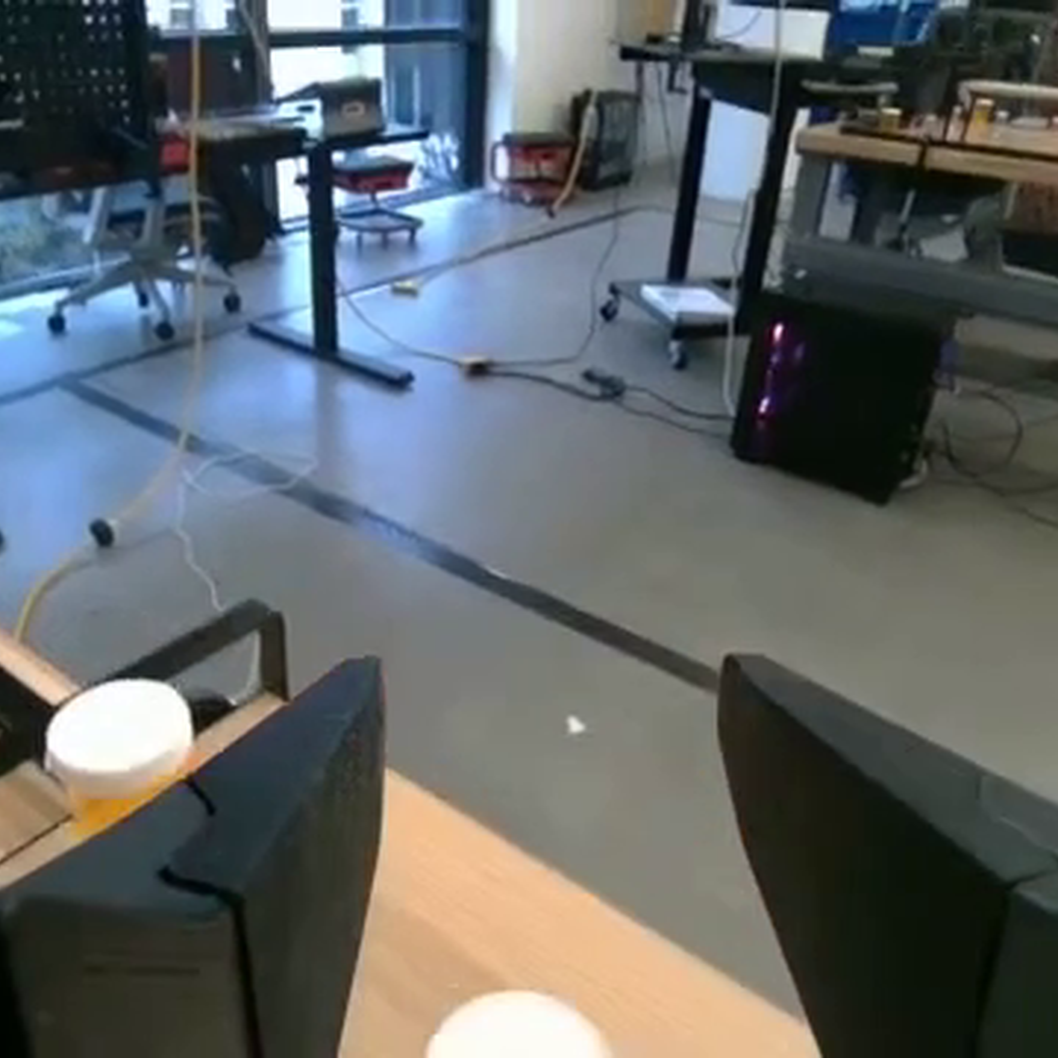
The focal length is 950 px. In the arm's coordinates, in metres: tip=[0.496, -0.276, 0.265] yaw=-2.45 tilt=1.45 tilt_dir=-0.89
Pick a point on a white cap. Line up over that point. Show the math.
White cap: at (121, 721)
Where the gripper would land: (542, 1005)
Error right in the picture ≈ -0.077 m
Error up in the picture ≈ 0.056 m
Picture right, in the arm's axes = (cos(yaw), sin(yaw)) = (cos(-2.45), sin(-2.45)) = (-0.770, -0.638)
Picture up, in the arm's axes = (-sin(yaw), cos(yaw)) = (0.638, -0.770)
Move = error right × picture right + error up × picture up = -0.077 × (-0.770, -0.638) + 0.056 × (0.638, -0.770) = (0.095, 0.006) m
Target = tip + move = (0.496, -0.276) + (0.095, 0.006) = (0.591, -0.270) m
Length of the move = √(0.095² + 0.006²) = 0.095 m
Lined up before moving (within 0.02 m)? 0.095 ≥ 0.02, so no
